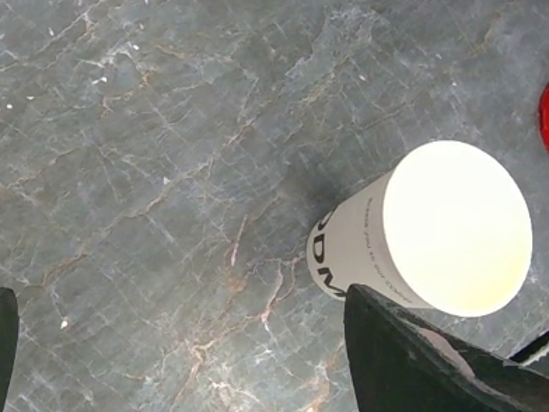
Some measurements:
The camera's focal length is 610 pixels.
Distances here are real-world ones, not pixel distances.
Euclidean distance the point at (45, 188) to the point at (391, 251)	0.197 m
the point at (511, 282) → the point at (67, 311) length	0.237 m
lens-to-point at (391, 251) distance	0.298 m
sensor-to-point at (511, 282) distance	0.322 m
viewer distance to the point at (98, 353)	0.334 m
